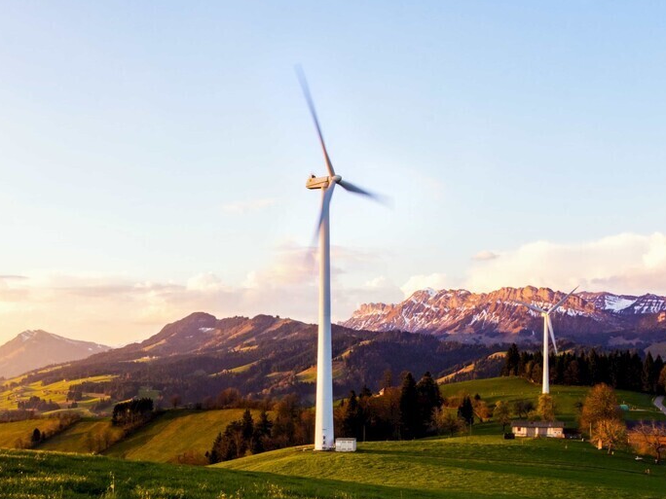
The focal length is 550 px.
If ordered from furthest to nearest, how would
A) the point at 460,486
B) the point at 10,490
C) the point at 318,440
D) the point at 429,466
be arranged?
the point at 318,440 > the point at 429,466 > the point at 460,486 > the point at 10,490

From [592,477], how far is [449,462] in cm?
1722

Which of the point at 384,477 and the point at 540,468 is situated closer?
the point at 384,477

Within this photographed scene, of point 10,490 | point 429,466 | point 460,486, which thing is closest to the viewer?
point 10,490

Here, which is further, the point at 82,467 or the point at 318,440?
the point at 318,440

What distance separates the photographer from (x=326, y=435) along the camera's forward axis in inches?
2859

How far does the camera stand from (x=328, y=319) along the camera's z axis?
69365mm

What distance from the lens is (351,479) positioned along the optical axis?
172ft

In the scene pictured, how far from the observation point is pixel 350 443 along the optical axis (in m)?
73.2

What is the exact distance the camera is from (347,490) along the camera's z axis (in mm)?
26568

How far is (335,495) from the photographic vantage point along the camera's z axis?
17.3 meters

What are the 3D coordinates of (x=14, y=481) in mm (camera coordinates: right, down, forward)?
(-9405, 6914, 15926)

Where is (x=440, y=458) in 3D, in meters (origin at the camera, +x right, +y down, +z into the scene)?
(13.54, 26.71, 69.52)

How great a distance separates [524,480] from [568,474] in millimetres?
16293

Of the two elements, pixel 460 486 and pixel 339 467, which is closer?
pixel 460 486

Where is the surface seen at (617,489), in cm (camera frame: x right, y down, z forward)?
(2785, 2376, 5429)

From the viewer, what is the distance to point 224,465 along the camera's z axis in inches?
3133

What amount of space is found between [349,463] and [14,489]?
166 ft

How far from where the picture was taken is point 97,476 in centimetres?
1866

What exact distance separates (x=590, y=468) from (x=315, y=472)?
45.6 meters

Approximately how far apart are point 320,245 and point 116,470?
50849 mm

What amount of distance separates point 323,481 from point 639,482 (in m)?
54.9

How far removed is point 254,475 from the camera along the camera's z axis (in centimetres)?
2907
